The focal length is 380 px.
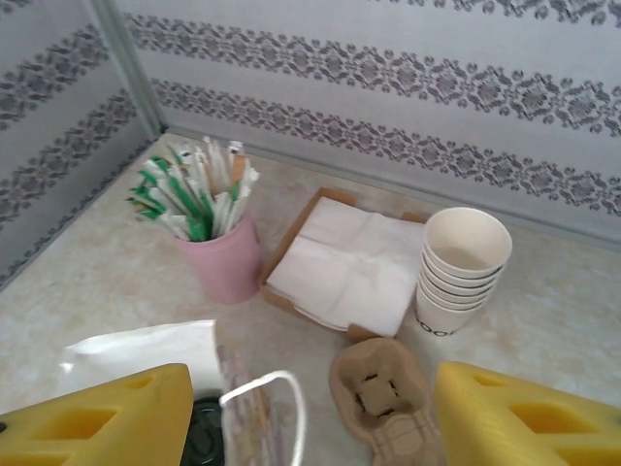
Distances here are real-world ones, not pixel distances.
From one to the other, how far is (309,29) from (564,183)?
0.465m

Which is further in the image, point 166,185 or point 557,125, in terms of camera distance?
point 557,125

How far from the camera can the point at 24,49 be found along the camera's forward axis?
0.624m

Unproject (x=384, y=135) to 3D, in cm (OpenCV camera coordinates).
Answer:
(13.1, -18.0, 67.4)

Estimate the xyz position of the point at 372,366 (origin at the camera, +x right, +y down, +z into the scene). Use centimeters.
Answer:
(7.6, 15.9, 46.9)

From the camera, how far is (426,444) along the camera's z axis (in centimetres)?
39.7

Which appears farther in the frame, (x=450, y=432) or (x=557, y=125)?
(x=557, y=125)

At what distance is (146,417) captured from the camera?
7.0 cm

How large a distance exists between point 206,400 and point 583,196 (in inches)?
24.38

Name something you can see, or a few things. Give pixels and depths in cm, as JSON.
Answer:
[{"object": "takeout coffee", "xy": [204, 432], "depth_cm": 36.1}, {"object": "brown pulp cup carrier", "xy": [378, 402], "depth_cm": 45.9}]

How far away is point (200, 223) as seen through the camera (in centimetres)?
43.5

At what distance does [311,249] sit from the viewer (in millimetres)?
586

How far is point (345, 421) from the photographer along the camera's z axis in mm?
414

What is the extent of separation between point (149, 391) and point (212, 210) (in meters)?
0.398

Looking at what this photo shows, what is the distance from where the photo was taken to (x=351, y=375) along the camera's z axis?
0.465 m

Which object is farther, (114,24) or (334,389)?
(114,24)

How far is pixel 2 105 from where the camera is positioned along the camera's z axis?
618mm

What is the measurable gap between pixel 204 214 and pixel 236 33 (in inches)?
14.28
